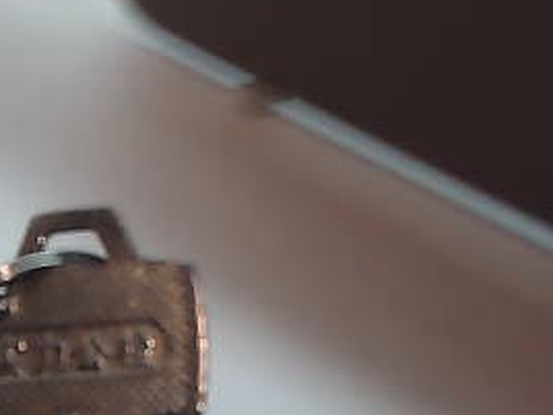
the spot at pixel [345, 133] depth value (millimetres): 537
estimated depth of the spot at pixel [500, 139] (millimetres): 460
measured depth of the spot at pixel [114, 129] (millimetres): 510
